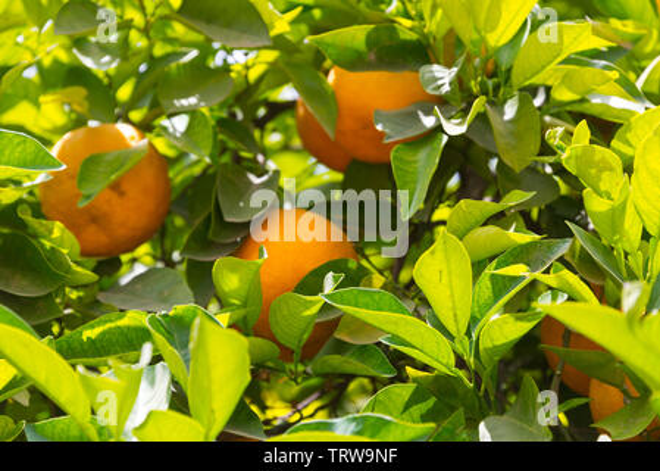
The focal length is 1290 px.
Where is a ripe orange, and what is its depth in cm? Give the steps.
Location: (294, 270)
Edges: (288, 359), (297, 209)
Apparent size = √((297 - 288)² + (359 - 209)²) = 150 px
Actual size ≈ 8.5 cm
Distance = focal length × actual size / apparent size = 1290 × 8.5 / 150 = 73.1 cm
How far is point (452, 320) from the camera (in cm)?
57.4
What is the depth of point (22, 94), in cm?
85.2
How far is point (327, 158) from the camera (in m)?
0.856
